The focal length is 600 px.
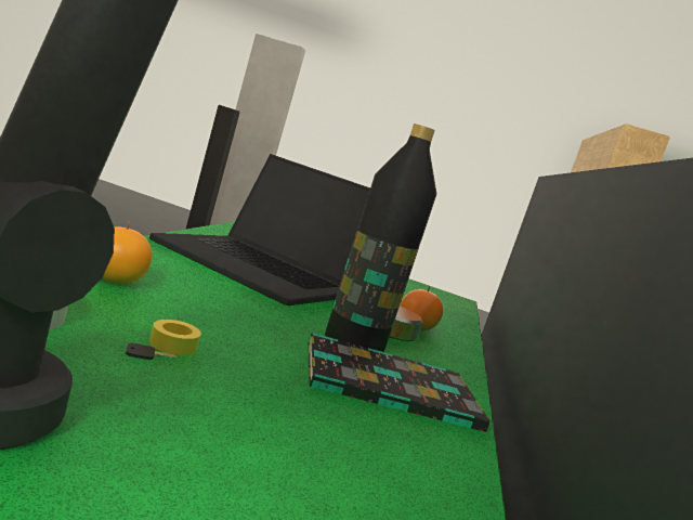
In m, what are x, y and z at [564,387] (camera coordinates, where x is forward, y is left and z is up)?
(0.605, -0.220, -0.128)

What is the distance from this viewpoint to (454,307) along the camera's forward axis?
130.5 cm

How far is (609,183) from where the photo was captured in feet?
2.32

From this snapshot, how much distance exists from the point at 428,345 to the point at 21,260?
0.69 metres

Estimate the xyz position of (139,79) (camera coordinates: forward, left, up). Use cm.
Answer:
(40.8, 14.1, 12.3)

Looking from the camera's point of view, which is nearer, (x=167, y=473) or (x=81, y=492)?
(x=81, y=492)

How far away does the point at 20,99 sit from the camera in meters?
0.39

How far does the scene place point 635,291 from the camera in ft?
1.63

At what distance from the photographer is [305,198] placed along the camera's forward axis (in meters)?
1.20

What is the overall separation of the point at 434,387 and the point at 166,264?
467mm

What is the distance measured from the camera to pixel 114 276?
0.75m

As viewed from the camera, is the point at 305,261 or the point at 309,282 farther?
the point at 305,261

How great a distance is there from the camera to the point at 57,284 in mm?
391

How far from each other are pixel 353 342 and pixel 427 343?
7.65 inches

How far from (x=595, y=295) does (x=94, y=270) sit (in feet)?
1.54

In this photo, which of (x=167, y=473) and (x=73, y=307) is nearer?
(x=167, y=473)

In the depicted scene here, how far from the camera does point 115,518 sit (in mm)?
365
